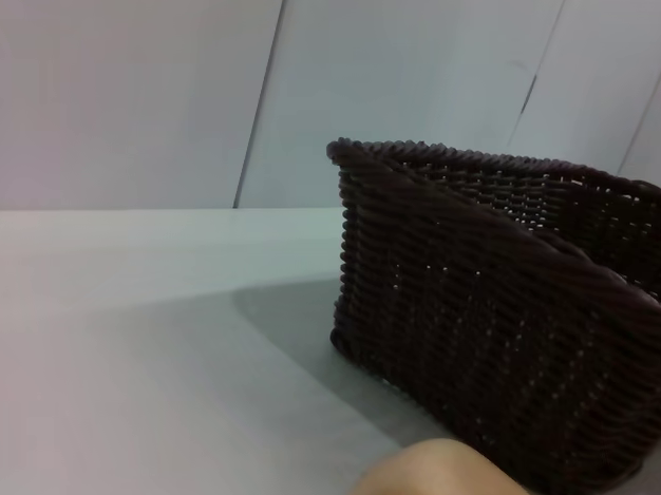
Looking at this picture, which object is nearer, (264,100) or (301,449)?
(301,449)

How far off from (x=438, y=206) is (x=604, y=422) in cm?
11.3

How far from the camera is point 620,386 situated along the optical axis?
0.839 ft

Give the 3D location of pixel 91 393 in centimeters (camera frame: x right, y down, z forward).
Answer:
(-10.3, 6.3, 27.9)

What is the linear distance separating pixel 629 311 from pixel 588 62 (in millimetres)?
560

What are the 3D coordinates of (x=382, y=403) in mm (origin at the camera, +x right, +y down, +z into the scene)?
(27, 82, 336)

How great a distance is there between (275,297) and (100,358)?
5.30 inches

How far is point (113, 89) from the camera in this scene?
0.40 meters

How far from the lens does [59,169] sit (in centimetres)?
41.1

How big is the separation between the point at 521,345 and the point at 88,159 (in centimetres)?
29.3

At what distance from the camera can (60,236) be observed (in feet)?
1.31

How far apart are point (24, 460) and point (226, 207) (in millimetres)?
306

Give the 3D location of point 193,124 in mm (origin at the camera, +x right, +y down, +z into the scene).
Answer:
(-96, -87, 452)

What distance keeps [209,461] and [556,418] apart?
0.483 feet

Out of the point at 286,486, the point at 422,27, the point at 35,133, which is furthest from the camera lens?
the point at 422,27

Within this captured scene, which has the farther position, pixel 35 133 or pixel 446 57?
pixel 446 57

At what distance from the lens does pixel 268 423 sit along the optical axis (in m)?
0.29

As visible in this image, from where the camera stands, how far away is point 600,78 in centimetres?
75.4

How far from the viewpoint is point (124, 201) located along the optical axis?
455 mm

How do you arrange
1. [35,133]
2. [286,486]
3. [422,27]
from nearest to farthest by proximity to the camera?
[286,486], [35,133], [422,27]

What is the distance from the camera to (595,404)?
26.4 cm

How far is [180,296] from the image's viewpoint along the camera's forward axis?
15.11 inches

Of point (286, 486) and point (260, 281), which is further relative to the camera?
point (260, 281)
